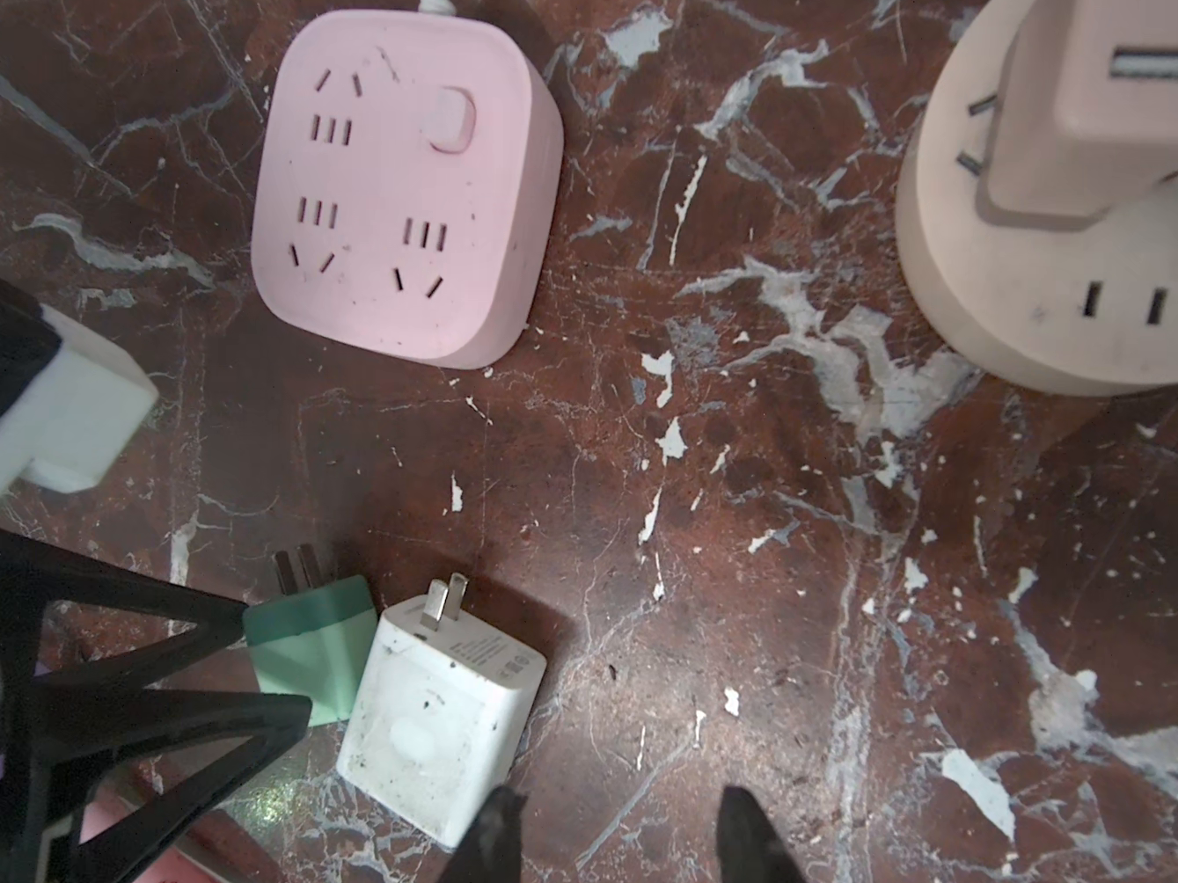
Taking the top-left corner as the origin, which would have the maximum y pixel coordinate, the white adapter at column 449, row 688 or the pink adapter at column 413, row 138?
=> the white adapter
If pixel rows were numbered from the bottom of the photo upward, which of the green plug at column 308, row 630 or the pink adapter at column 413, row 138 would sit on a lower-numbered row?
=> the green plug
